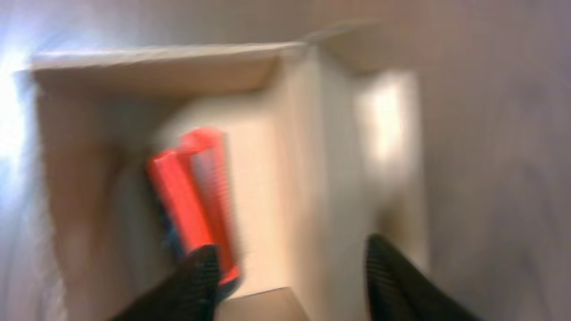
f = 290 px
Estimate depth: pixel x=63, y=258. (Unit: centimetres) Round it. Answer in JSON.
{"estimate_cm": 14}
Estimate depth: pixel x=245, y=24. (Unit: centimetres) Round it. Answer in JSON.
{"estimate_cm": 25}
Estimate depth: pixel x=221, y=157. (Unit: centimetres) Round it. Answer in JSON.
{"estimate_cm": 25}
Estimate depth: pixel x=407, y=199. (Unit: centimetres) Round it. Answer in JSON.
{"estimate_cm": 29}
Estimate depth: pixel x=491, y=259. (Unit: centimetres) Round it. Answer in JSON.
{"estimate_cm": 32}
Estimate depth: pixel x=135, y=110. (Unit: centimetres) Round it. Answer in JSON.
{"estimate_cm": 23}
